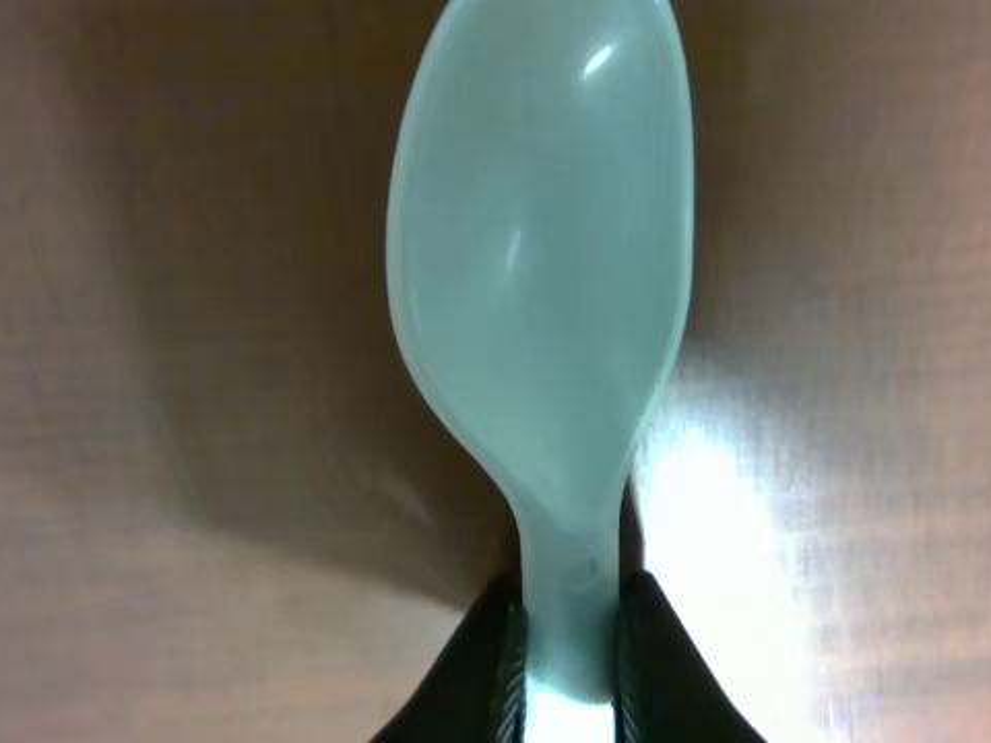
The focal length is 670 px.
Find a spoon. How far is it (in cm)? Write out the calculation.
Position in the image: (541, 199)
Opposite edges: (407, 365), (672, 365)
Size in pixels = 672 - 407 = 265 px
Physical size ~ 3.1 cm
Distance = focal length * physical size / size in pixels = 670 * 3.1 / 265 = 7.8 cm
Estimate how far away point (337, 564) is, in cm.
9.5
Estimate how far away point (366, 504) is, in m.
0.091
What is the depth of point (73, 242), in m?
0.074
